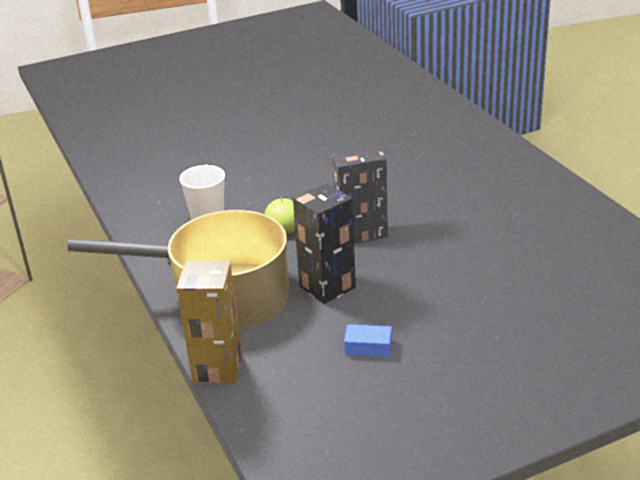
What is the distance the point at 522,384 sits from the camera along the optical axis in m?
1.521

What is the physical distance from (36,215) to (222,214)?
1627mm

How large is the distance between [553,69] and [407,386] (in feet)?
8.815

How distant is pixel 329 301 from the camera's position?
5.639 feet

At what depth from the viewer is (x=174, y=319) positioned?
1702 millimetres

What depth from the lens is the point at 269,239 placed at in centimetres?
176.7

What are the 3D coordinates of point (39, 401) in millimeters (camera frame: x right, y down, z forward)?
(-697, 401, 2470)

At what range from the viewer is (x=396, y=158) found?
2130mm

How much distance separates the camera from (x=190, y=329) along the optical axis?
1501 mm

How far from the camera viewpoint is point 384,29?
325.6 centimetres

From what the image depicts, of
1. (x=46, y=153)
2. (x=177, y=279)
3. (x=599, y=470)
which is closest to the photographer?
(x=177, y=279)

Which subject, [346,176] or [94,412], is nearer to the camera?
[346,176]

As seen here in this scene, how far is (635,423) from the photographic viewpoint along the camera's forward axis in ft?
4.755

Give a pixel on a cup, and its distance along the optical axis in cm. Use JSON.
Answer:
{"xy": [203, 190], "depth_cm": 184.8}

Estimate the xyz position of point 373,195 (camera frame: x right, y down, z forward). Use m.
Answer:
(0.098, -0.081, 1.818)

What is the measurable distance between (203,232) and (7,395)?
3.312 ft

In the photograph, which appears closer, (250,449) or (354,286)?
(250,449)

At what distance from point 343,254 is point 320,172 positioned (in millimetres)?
441
